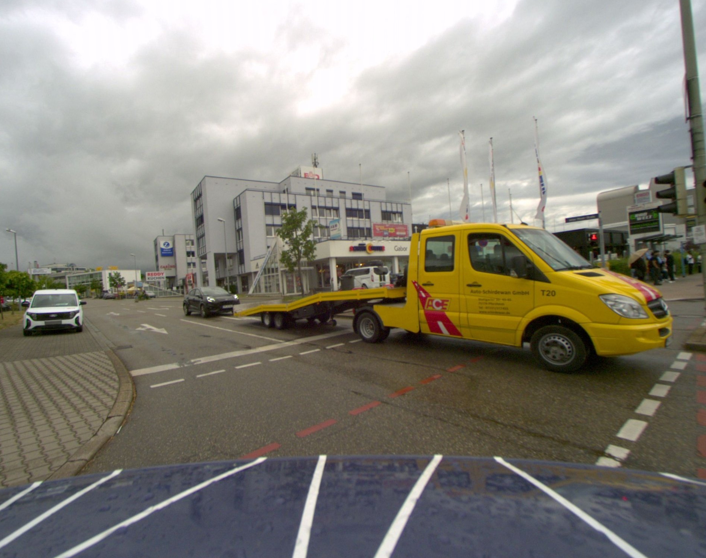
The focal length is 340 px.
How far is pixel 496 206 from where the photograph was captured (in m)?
23.4

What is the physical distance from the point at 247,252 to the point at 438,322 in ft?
140

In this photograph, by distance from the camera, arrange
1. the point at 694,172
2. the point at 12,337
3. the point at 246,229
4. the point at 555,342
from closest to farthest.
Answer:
the point at 555,342 → the point at 694,172 → the point at 12,337 → the point at 246,229

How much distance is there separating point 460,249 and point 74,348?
11.2 metres

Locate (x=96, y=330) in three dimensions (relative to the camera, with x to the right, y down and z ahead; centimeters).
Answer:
(-1151, 229, 1433)

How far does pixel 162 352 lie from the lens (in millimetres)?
8459

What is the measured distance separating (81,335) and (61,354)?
4826mm

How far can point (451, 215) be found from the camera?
1590 inches

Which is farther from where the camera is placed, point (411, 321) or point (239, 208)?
point (239, 208)

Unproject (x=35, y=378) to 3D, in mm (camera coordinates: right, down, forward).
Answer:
(-6006, 1885, 5925)

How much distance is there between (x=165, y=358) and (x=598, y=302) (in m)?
8.34

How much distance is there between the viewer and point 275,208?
46.8m

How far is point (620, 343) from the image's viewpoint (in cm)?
462

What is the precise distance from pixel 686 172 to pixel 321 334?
8.10 metres

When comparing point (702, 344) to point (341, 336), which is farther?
point (341, 336)

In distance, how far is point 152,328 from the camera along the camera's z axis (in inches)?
534

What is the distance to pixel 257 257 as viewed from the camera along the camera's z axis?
1760 inches

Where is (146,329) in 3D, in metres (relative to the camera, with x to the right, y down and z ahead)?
(-8.65, 2.09, 13.56)

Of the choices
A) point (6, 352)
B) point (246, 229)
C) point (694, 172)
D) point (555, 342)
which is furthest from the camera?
point (246, 229)

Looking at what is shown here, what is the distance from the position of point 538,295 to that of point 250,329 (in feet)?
30.3

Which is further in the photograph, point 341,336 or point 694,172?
point 341,336

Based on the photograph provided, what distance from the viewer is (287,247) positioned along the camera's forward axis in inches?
1178

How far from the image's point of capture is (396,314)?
272 inches
